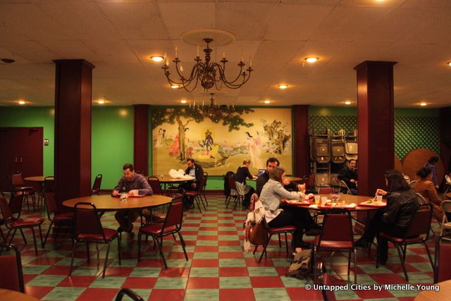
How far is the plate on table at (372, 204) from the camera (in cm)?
434.0
